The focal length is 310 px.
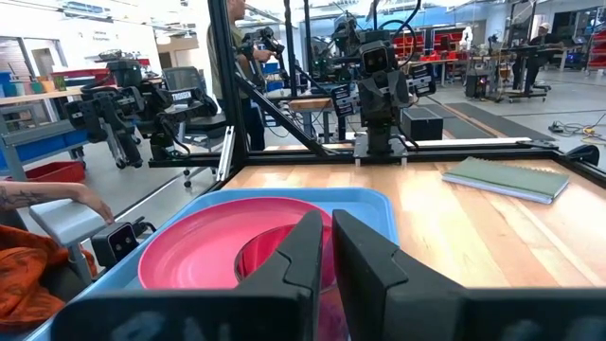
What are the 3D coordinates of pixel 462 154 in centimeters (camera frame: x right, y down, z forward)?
(33.6, -3.6, 64.6)

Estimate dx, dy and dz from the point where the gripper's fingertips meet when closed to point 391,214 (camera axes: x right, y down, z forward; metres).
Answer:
(0.114, 0.042, 0.326)

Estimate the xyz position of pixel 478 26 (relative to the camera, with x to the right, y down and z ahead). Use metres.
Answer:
(2.528, -2.089, 4.386)

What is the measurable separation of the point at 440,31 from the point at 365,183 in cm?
482.8

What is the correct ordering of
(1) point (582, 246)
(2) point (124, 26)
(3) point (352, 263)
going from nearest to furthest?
(3) point (352, 263) → (1) point (582, 246) → (2) point (124, 26)

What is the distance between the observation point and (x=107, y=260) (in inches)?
15.59

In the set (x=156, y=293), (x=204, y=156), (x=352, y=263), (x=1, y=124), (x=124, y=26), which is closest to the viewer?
(x=156, y=293)

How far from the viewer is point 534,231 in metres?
0.405

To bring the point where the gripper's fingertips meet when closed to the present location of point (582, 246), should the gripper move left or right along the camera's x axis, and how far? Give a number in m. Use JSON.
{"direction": "right", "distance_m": 0.328}

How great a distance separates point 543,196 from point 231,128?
0.584 meters

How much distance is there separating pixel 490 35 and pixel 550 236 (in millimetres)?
5053

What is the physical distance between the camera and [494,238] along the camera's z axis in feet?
1.311

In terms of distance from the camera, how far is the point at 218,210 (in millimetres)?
492

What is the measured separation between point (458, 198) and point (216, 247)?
0.394 metres

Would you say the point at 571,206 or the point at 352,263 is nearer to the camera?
the point at 352,263

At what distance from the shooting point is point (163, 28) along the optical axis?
407.7cm

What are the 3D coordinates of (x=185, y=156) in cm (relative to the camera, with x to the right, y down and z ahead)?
(-28.4, -3.6, 73.4)

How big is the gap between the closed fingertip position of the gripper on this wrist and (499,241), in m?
0.379

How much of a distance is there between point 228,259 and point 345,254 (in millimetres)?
343

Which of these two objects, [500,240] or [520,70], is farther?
[520,70]

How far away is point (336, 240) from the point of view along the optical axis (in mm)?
96

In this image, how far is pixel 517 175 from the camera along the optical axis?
542mm

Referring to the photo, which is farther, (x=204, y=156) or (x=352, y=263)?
(x=204, y=156)

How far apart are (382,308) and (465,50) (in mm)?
5321

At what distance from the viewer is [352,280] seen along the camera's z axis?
84 millimetres

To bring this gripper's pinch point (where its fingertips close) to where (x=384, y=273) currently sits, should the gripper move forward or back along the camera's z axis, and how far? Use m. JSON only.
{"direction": "back", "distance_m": 0.045}

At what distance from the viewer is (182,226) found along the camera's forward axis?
1.458ft
